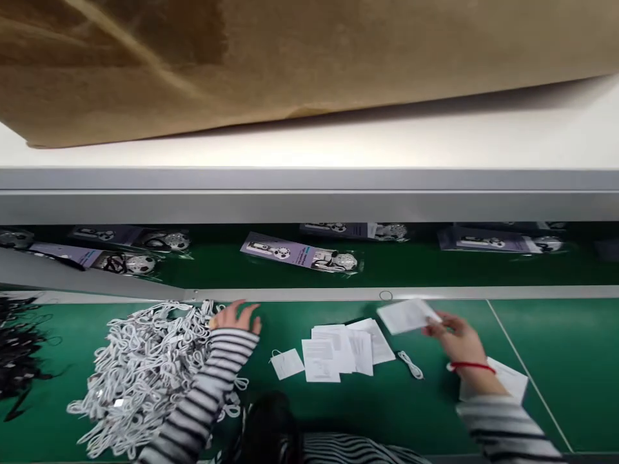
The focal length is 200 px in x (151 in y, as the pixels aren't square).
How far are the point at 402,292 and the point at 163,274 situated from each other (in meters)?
0.717

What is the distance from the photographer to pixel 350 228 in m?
0.606

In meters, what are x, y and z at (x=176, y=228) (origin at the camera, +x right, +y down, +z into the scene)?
(-0.412, -0.016, 0.571)

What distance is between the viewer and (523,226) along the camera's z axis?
704 millimetres

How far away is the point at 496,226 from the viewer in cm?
69.5

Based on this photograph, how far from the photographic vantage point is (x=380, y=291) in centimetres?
57.6

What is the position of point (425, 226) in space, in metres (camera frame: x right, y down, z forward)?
(0.330, -0.022, 0.649)

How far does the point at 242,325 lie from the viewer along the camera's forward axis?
1.218 ft

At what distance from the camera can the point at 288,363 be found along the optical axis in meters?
0.452

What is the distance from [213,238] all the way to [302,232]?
0.272 meters

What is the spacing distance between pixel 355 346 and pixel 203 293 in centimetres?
40.1

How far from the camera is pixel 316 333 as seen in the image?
490mm

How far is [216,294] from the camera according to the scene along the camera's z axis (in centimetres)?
50.3

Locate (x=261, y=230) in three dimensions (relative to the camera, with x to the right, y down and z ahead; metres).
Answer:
(-0.146, -0.008, 0.580)

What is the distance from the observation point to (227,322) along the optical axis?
1.225 feet
